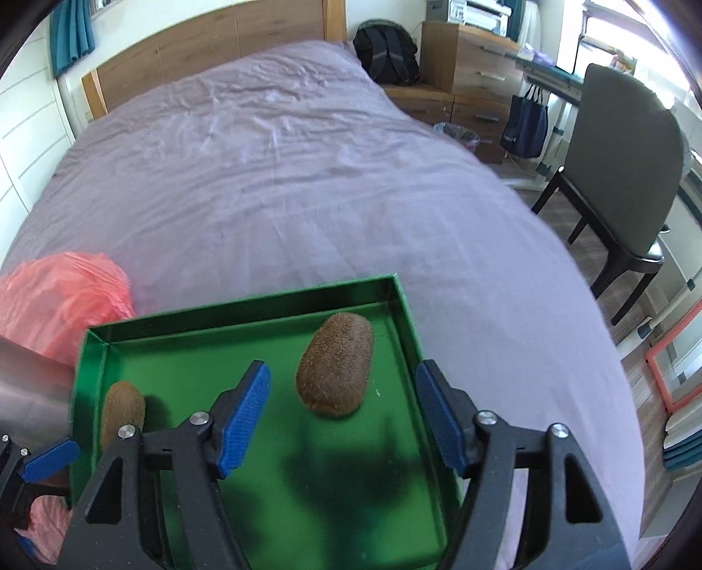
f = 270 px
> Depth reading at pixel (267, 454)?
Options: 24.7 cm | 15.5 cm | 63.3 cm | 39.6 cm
15.5 cm
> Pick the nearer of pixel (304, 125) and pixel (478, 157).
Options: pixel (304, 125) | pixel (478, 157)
pixel (304, 125)
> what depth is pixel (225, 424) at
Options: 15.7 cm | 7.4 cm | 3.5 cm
7.4 cm
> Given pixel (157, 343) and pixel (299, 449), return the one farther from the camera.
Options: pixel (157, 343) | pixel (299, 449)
pixel (157, 343)
